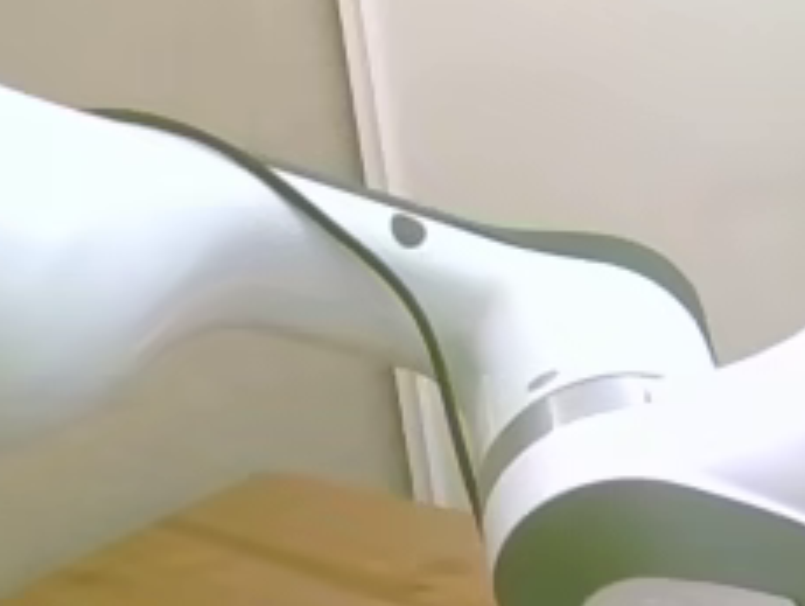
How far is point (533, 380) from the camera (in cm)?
46.1
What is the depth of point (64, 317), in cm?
35.7
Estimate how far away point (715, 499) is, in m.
0.412
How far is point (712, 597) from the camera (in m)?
0.416
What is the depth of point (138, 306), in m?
0.384
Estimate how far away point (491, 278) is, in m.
0.500
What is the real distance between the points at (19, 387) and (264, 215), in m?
0.119
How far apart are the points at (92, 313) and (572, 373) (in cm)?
16.2
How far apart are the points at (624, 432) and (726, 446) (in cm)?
3.1
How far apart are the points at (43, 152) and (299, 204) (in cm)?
11.3
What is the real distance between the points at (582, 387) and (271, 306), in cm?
11.6
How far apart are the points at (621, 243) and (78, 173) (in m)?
0.220
